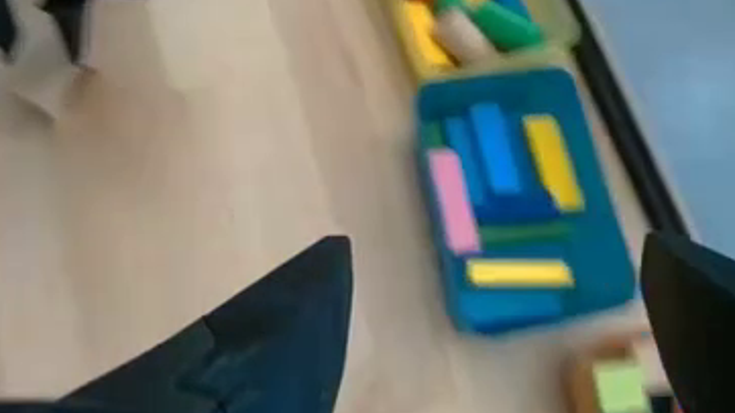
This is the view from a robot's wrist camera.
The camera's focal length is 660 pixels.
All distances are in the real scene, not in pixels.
Q: Measure how far pixel (92,135) and pixel (542,82) are from each other.
A: 340 mm
Q: Has pixel (711,96) got more than 3000 mm of space between it and the camera?
A: no
Q: Work out how far pixel (477,316) is from the camera's viewpoint.
A: 468 mm
Q: What's the camera depth reading for pixel (428,359)?
A: 478 mm
Q: Estimate the true distance between pixel (477,316) and pixel (711,96).
A: 1321 mm
